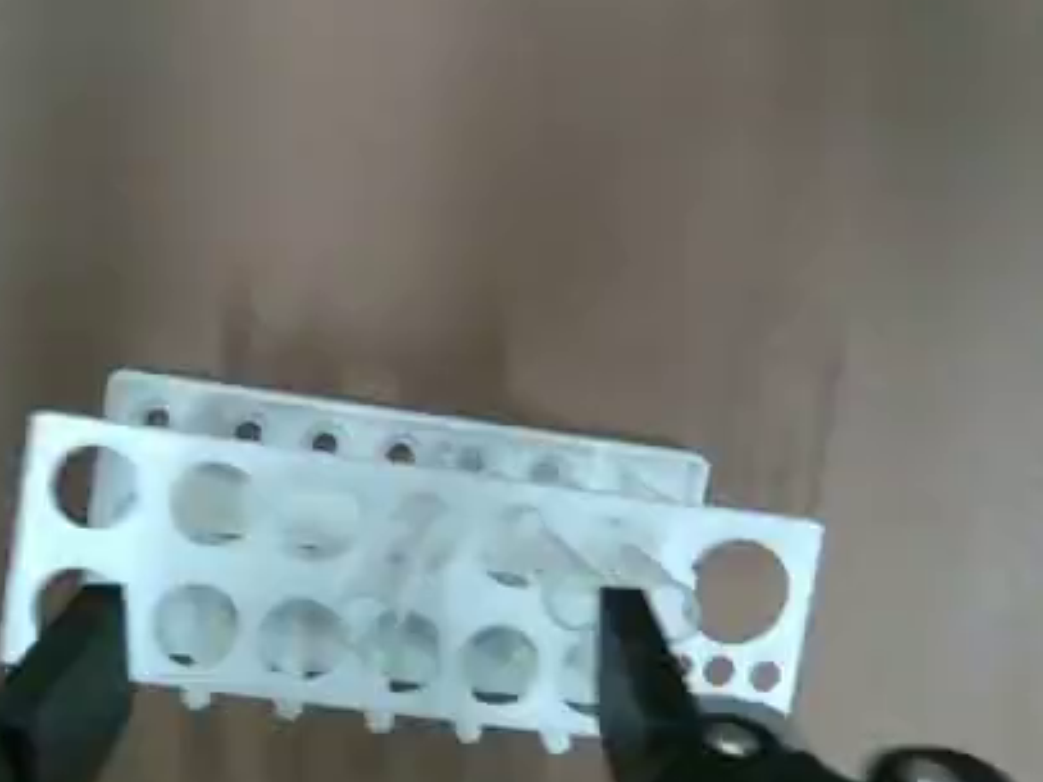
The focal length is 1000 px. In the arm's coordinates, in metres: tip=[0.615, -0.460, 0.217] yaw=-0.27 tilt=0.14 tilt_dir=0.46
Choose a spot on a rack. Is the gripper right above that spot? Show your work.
Rack: pixel (149, 485)
Spot straight below the gripper: (354, 469)
Gap right in the picture ≈ -0.055 m
Gap up in the picture ≈ -0.004 m
Picture right, in the arm's axes = (cos(yaw), sin(yaw)) = (cos(-0.27), sin(-0.27)) = (0.964, -0.267)
Picture up, in the arm's axes = (-sin(yaw), cos(yaw)) = (0.267, 0.964)
Move = gap right × picture right + gap up × picture up = -0.055 × (0.964, -0.267) + (-0.004) × (0.267, 0.964) = (-0.054, 0.011) m
Target = tip + move = (0.615, -0.460) + (-0.054, 0.011) = (0.561, -0.449) m
Length of the move = √((-0.054)² + 0.011²) = 0.055 m
Lined up (within 0.02 m)? 0.055 ≥ 0.02, so no
